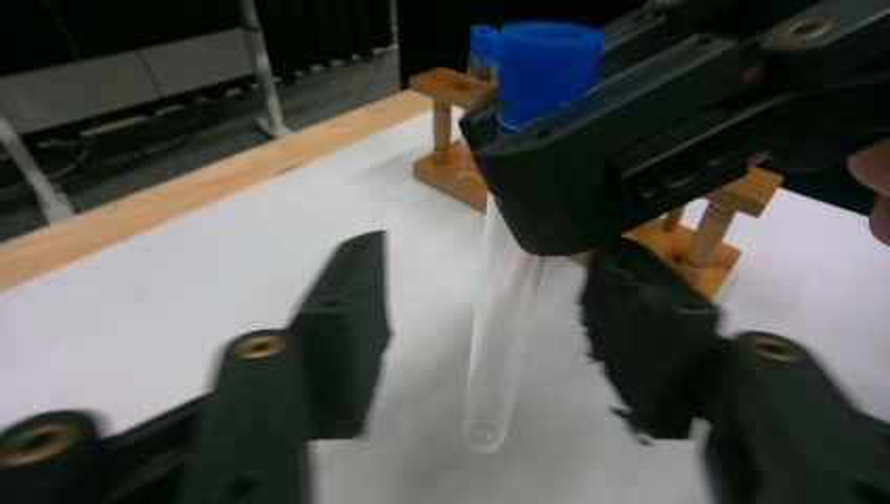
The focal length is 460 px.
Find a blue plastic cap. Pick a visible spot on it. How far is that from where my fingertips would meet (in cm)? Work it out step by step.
Where the fingertips would meet: at (483, 282), depth ≈ 11.4 cm
Blue plastic cap: at (551, 49), depth ≈ 7.0 cm
Ahead = object depth - fingertip depth = 7.0 - 11.4 = -4.4 cm
Right of the fingertips ≈ 0.7 cm
Down from the fingertips ≈ -3.9 cm
Distance = √(ahead² + right² + down²) = √((-4.4)² + 0.7² + (-3.9)²) = 5.9 cm
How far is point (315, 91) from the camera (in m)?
2.13
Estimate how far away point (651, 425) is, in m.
0.08
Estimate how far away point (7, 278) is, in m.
0.33
